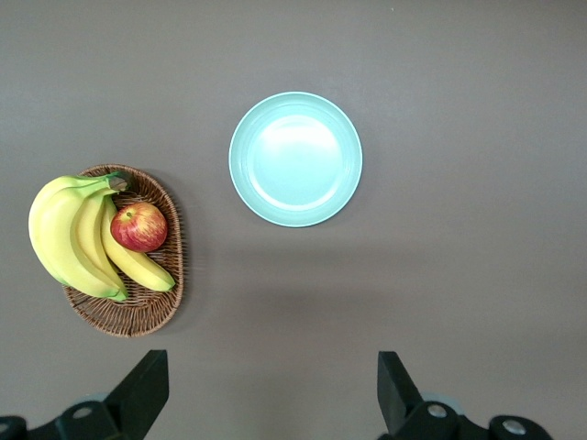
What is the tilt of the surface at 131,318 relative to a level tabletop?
27°
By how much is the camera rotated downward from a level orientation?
81°
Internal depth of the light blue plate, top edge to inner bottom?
1.6cm
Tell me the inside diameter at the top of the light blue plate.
18.4cm
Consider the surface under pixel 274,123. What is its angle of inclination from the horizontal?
4°
